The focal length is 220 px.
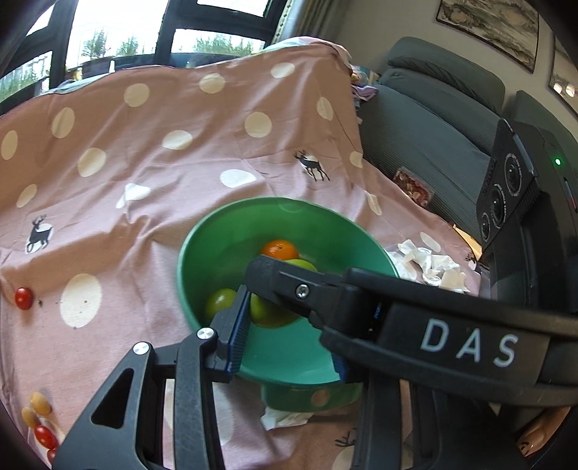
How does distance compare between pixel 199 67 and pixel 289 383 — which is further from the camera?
pixel 199 67

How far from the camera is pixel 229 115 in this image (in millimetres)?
466

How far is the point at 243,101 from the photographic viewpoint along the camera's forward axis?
474 mm

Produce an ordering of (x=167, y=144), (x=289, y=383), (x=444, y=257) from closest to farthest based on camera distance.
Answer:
(x=289, y=383), (x=444, y=257), (x=167, y=144)

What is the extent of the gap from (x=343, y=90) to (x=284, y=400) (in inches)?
26.87

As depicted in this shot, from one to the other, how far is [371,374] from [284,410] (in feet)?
0.266

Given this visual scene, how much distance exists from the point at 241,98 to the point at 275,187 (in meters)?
0.282

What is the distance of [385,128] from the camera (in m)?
0.606

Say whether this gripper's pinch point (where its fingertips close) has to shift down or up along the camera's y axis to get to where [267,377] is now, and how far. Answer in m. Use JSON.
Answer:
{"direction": "down", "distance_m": 0.047}

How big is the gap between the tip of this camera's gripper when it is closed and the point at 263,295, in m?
0.042

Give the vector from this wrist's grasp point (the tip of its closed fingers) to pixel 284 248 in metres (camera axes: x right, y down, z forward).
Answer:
(-0.006, -0.022, 0.116)

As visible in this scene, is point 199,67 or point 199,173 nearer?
point 199,173

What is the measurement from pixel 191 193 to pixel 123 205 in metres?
0.117

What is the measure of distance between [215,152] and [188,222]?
0.803ft

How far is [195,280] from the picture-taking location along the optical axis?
0.183 metres

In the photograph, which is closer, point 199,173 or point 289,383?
point 289,383

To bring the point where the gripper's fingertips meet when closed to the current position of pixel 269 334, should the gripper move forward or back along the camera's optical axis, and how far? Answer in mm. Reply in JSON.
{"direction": "forward", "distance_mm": 74}

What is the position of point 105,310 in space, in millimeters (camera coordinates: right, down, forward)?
(-197, 79, 166)

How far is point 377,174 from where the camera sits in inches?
23.09

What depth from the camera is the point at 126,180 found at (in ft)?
1.014

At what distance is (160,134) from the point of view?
38.4cm

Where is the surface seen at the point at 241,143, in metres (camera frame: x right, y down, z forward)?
(-0.111, -0.212, 0.468)

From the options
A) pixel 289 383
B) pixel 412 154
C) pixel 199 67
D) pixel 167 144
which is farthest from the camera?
pixel 412 154

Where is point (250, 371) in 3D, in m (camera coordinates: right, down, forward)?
(-0.022, 0.078, 0.110)

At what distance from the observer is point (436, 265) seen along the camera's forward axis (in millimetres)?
346

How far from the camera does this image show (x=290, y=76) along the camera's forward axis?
0.479m

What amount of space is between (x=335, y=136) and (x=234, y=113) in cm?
26.8
